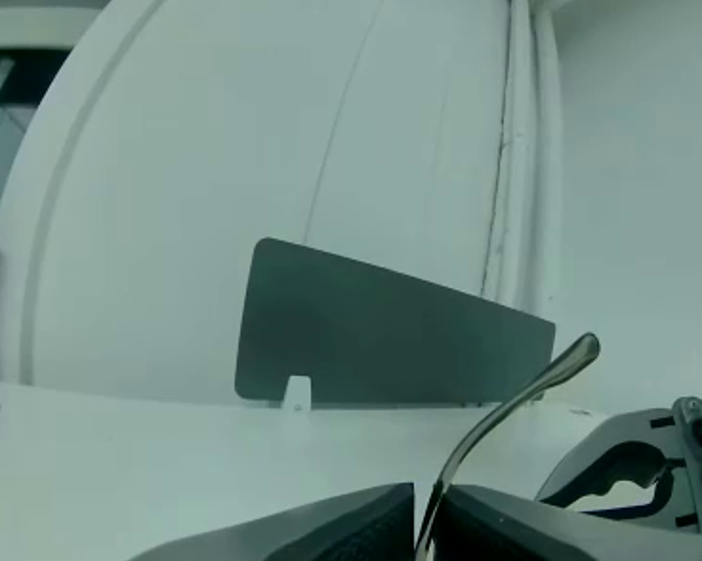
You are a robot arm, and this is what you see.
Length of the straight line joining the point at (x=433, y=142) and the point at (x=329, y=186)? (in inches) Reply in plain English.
Approximately 13.7in.
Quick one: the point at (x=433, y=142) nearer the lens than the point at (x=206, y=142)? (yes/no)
No
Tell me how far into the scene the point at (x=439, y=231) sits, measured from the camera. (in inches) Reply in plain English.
About 29.4in from the camera.
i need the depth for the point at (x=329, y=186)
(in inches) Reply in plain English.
25.0in.
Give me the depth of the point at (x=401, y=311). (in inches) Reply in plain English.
It's about 20.6in away.
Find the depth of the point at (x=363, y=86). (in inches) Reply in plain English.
Approximately 27.2in.
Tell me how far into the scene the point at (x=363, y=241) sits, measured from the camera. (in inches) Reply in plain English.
Its depth is about 25.7in.
